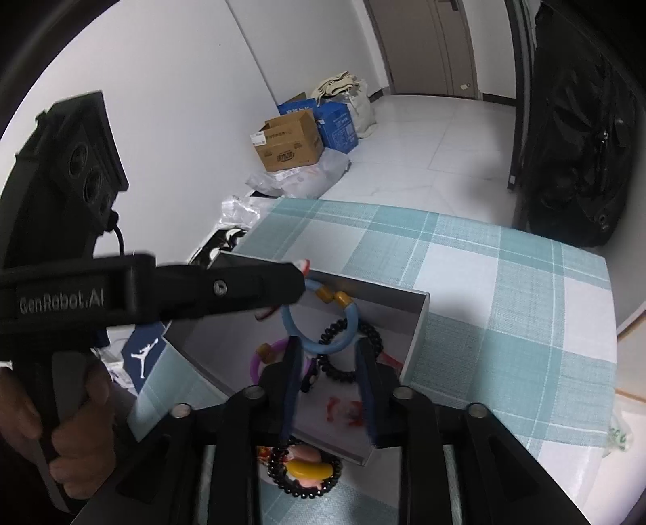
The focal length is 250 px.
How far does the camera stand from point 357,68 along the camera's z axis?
1473mm

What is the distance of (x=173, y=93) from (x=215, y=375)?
1.051 m

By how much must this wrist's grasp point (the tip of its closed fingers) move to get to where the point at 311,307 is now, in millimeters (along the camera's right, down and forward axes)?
(-18, -12, 90)

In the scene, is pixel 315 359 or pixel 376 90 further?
pixel 376 90

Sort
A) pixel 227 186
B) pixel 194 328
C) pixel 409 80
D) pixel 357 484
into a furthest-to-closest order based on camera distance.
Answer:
pixel 409 80 > pixel 227 186 > pixel 194 328 > pixel 357 484

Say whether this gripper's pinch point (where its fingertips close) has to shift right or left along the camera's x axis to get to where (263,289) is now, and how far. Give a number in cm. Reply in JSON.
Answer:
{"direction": "left", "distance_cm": 2.7}

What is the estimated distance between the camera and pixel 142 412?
196 millimetres

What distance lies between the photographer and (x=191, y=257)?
0.979 meters

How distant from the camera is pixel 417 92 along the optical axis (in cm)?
171.7

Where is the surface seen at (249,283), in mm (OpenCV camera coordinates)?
(-30, 1, 89)

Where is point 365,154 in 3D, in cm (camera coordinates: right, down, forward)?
(19.3, -66.9, 120.0)

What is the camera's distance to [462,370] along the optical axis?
152 millimetres

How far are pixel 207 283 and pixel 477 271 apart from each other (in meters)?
0.207

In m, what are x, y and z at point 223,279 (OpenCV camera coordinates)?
(-0.038, 0.000, 0.083)

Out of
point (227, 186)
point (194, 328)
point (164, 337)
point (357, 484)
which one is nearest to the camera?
point (357, 484)

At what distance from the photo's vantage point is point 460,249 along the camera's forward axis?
212 mm

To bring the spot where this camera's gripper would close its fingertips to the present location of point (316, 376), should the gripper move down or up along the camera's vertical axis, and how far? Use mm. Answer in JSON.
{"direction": "down", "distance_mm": 35}

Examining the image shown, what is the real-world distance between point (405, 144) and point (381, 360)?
1.342 meters

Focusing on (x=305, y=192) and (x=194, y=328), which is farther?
(x=305, y=192)

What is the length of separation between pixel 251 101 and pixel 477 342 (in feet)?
4.222

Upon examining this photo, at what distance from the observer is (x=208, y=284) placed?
7.8 centimetres

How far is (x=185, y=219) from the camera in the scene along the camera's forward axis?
35.48 inches

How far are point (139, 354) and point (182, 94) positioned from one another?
1021mm

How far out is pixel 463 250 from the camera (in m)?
0.210

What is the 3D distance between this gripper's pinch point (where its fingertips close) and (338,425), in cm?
6.8

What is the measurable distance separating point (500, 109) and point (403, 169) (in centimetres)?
133.7

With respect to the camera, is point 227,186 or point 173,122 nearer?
point 173,122
